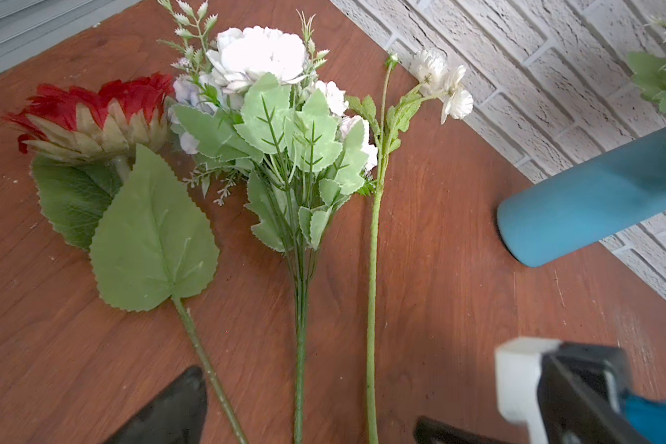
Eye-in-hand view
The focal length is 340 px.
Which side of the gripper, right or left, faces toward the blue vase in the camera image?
right
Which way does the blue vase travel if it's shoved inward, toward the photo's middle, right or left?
left
